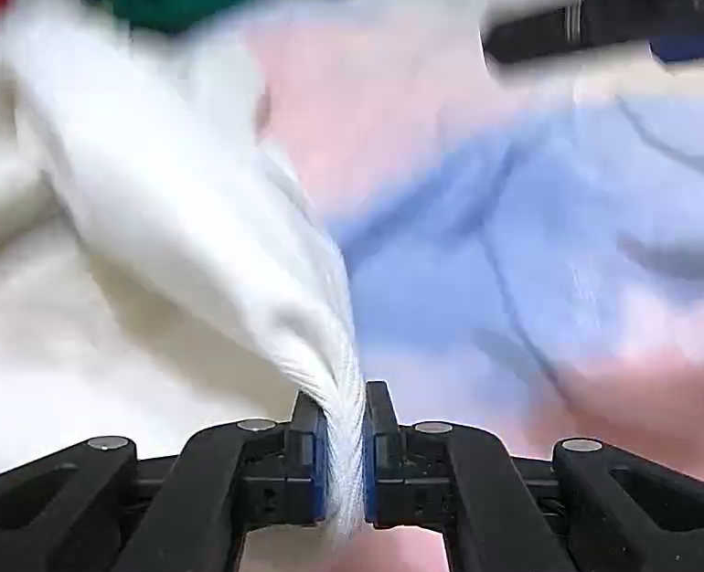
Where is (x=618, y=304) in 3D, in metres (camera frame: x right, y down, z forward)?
(0.131, 0.011, 0.322)

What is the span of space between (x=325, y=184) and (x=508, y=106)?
161 millimetres

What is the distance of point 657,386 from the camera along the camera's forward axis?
281 millimetres

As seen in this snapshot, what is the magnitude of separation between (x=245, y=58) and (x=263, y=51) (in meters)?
0.044

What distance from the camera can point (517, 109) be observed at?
1.599 ft

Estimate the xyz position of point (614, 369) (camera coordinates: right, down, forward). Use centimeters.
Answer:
(11.9, 3.9, 29.5)

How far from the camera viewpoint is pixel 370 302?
1.157ft

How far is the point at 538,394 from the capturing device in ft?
0.968

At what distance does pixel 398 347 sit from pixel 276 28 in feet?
1.454

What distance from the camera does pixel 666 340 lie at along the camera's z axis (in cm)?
30.0

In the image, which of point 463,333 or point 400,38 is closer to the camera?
point 463,333

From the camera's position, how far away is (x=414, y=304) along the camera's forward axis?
1.139 ft

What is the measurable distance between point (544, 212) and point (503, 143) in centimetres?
8.7

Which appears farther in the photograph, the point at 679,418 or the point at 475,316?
the point at 475,316

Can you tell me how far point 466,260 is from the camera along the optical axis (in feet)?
1.193

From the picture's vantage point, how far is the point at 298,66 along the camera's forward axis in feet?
1.953

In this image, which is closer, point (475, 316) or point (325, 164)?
point (475, 316)
